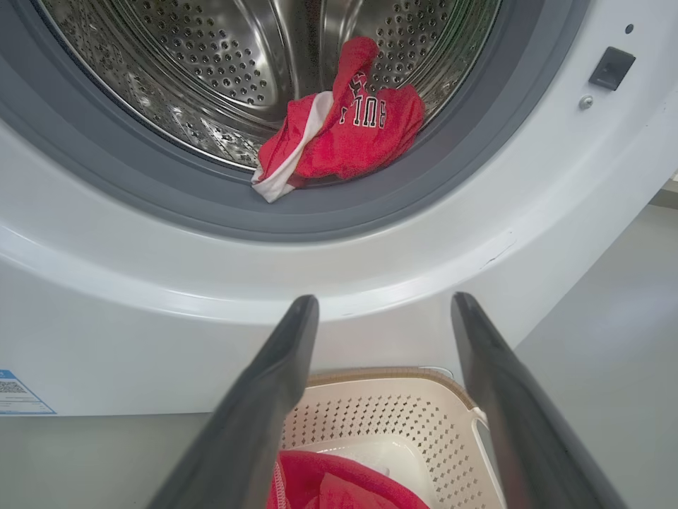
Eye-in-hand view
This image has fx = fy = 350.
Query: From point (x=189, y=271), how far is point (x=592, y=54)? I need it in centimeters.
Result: The direct distance between point (x=189, y=271) and point (x=592, y=54) works out to 32.0 centimeters.
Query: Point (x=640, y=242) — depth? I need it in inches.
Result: The range from the camera to point (x=640, y=242) is 39.4 inches.
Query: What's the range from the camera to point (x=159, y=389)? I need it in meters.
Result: Looking through the camera, point (x=159, y=389) is about 0.382 meters away.
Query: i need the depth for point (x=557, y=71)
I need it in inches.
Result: Looking through the camera, point (x=557, y=71) is about 7.8 inches away.
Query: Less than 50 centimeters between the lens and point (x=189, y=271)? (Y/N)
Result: Y
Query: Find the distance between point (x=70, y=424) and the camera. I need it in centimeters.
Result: From the viewpoint of this photo, point (x=70, y=424) is 43.5 centimeters away.
